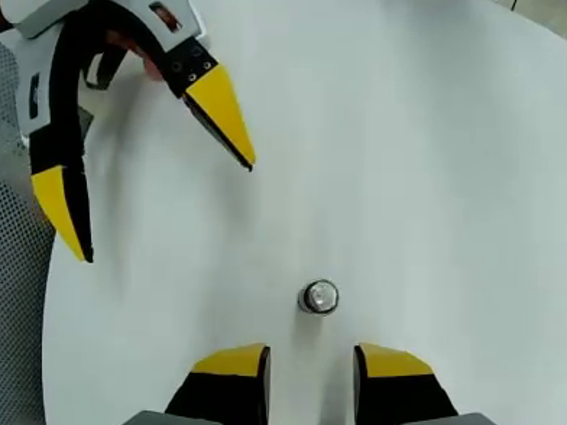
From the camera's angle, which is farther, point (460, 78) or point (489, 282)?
point (460, 78)

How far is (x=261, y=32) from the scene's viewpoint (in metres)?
0.24

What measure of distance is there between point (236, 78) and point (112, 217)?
5.49 inches

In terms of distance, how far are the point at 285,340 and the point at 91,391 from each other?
13.9 centimetres

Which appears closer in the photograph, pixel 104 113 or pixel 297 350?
pixel 297 350

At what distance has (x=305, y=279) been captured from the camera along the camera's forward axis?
173 mm

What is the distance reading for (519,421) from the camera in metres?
0.13

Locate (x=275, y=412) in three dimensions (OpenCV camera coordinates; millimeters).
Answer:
(-6, 114, 147)

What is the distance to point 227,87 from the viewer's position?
0.434 ft

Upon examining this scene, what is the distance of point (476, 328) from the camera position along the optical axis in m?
0.16

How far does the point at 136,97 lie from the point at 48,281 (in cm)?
16.2

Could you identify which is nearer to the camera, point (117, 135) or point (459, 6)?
point (117, 135)

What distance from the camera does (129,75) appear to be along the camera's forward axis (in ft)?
0.76

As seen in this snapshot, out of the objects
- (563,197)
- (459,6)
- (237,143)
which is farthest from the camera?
(459,6)

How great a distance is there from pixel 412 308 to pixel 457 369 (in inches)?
2.11

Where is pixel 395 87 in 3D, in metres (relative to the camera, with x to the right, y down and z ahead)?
(0.089, -0.101, 0.220)

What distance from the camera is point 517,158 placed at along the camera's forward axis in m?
0.20

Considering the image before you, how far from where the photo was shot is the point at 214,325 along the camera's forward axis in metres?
0.17

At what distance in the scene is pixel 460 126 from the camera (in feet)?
0.69

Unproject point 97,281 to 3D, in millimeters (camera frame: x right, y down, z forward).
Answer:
(-125, 45, 174)

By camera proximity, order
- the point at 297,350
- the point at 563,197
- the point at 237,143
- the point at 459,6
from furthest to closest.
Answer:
the point at 459,6, the point at 563,197, the point at 297,350, the point at 237,143

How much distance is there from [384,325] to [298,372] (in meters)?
0.06

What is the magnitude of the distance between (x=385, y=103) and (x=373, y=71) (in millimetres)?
35
